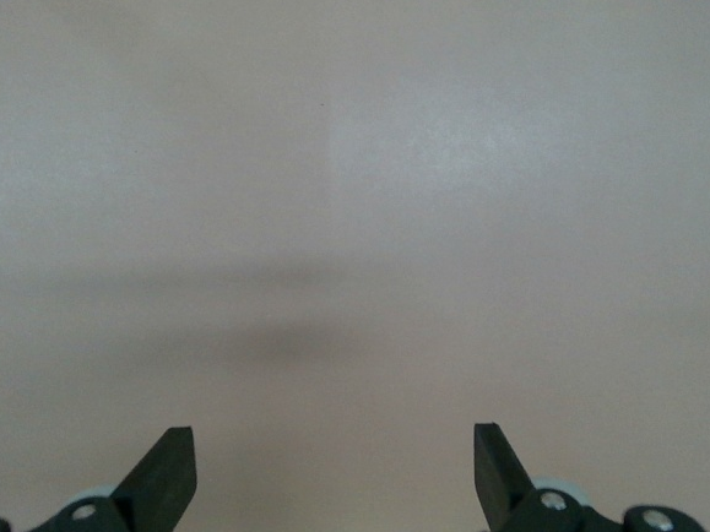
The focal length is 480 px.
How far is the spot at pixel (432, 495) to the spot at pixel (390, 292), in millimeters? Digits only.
290
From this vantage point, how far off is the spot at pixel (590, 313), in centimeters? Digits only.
60.5
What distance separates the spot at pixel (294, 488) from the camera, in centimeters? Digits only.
65.6
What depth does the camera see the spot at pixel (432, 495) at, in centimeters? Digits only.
64.9
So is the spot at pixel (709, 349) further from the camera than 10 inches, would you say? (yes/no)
Yes
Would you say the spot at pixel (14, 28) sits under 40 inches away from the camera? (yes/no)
Yes
